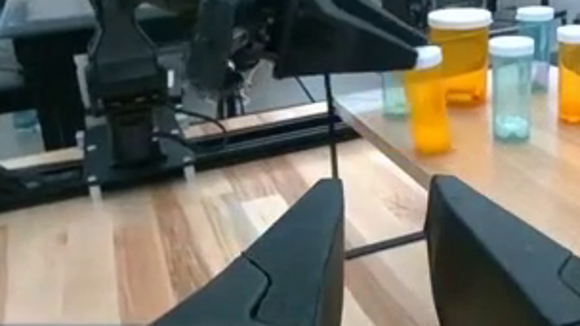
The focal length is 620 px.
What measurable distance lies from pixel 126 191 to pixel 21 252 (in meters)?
0.141

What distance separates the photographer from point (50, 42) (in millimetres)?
1056

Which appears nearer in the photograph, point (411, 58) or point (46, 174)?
point (411, 58)

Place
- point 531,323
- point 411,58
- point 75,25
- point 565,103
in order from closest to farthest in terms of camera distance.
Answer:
point 531,323
point 411,58
point 565,103
point 75,25

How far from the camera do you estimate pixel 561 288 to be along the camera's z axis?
0.216ft

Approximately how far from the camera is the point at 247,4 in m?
0.310

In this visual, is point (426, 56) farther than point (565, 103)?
No

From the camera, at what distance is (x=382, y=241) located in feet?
1.889

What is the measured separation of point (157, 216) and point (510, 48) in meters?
0.428

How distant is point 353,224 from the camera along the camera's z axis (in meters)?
0.608

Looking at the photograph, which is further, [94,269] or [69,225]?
[69,225]

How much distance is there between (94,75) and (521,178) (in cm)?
49.9

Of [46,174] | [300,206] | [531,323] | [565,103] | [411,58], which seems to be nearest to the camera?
[531,323]

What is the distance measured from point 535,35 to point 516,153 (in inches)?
5.44

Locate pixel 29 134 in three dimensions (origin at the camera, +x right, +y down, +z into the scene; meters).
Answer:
(-0.456, -0.053, 1.114)

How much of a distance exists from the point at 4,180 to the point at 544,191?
0.602 m

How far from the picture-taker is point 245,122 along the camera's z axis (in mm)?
905

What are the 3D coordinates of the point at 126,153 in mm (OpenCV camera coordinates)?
(-191, -13, 743)

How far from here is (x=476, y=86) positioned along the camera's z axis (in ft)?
1.447

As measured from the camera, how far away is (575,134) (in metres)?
0.379

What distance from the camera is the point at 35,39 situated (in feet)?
3.437

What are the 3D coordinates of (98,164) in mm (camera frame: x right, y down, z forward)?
(-224, 0, 747)

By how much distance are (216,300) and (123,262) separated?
54.9 cm
